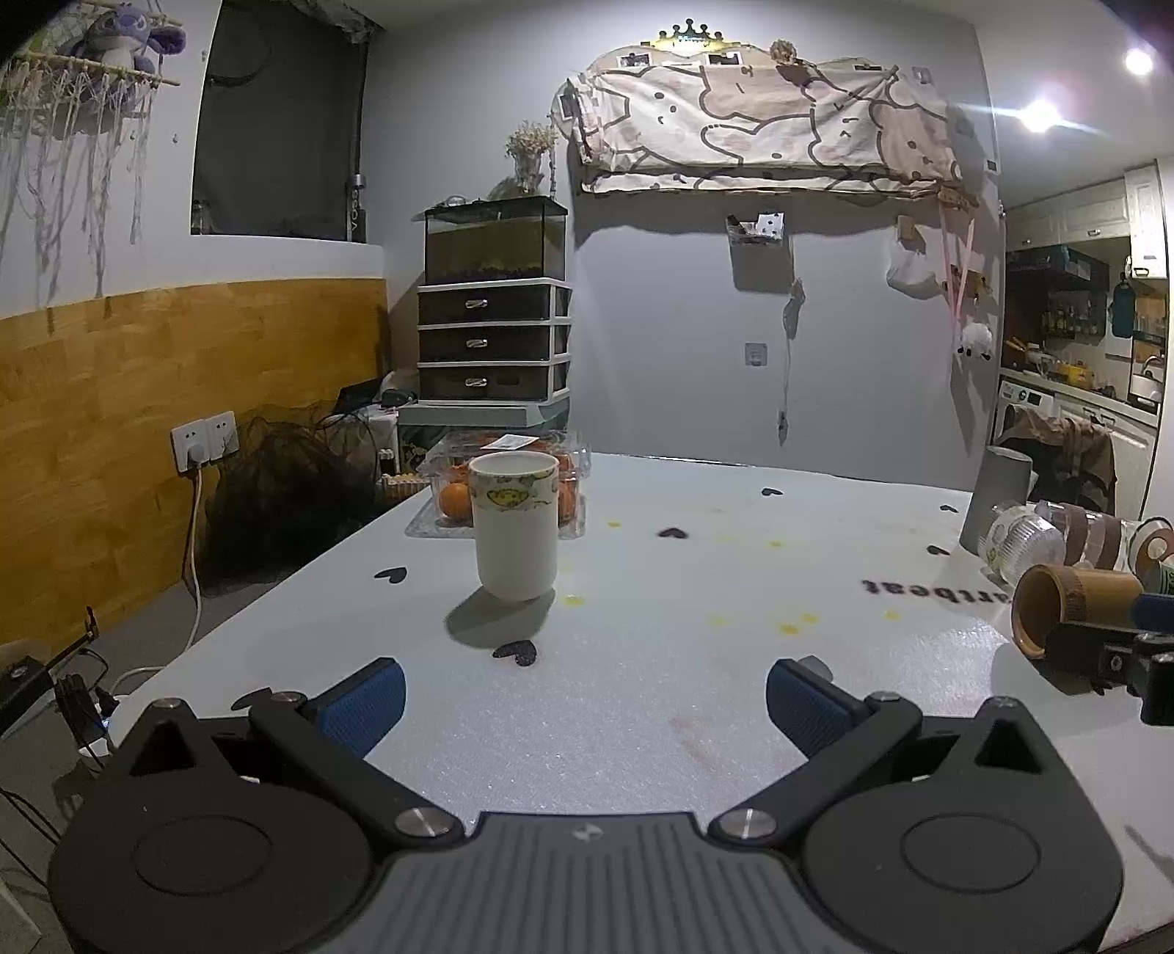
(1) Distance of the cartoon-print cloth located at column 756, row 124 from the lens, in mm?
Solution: About 991 millimetres.
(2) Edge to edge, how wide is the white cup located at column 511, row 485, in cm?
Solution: About 6.0 centimetres.
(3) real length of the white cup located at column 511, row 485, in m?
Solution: About 0.111 metres.
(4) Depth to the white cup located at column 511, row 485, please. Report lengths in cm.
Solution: About 36.1 centimetres.
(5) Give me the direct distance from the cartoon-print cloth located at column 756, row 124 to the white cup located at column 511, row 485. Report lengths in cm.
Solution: About 122.9 centimetres.
